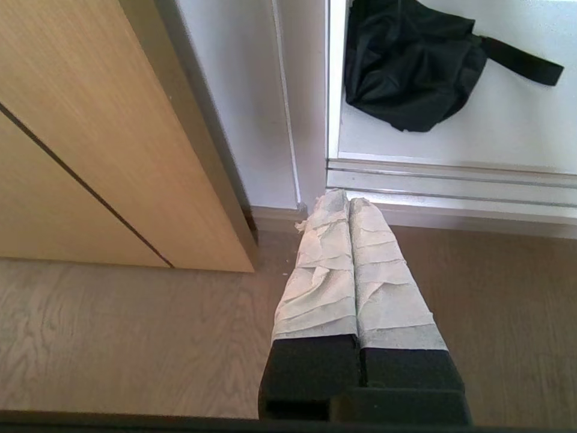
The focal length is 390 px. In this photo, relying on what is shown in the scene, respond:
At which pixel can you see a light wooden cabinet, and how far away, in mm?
[42, 150], 410 mm

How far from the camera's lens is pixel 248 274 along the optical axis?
0.751 m

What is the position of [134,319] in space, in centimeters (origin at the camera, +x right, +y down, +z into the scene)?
(-28.2, 19.0, 72.8)

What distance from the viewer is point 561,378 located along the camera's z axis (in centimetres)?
63.4

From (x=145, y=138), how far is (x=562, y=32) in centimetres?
97.6

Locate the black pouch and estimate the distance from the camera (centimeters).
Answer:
[408, 66], 74.8 centimeters

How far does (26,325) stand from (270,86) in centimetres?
64.5

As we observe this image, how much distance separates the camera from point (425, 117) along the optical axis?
731 millimetres

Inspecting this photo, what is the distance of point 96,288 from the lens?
75.9 cm

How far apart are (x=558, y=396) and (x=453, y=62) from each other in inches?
24.82

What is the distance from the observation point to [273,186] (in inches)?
26.19

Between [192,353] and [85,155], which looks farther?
[192,353]

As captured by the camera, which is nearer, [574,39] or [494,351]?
[494,351]

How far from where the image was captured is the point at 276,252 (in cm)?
76.9

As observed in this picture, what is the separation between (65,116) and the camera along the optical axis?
0.357 m

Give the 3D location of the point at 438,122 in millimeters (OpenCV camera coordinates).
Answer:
(292, -182, 749)

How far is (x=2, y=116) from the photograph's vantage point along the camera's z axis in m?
0.367

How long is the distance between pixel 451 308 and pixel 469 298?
4.1 cm
